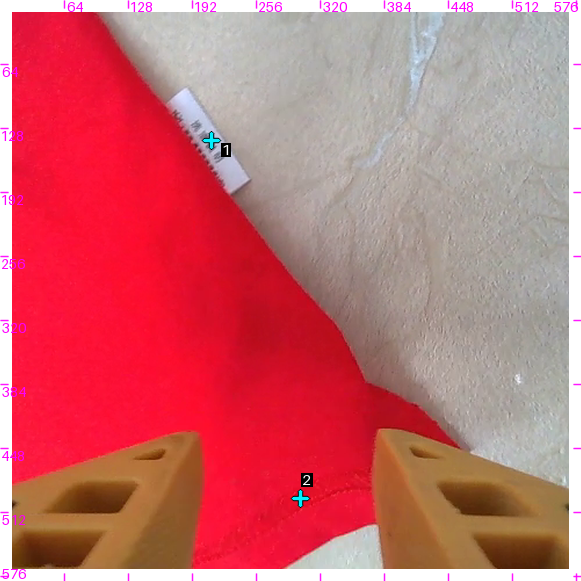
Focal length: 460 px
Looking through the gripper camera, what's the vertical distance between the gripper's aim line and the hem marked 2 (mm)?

43 mm down in the tool frame.

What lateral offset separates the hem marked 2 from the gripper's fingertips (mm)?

My estimate is 3 mm right.

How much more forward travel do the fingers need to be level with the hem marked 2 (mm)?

23 mm from the fingertips.

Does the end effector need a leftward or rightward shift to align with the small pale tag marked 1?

I'm going with left.

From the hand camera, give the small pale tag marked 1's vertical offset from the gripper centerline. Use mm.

Just 53 mm up.

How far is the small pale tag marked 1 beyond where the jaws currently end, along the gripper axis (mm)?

About 60 mm.

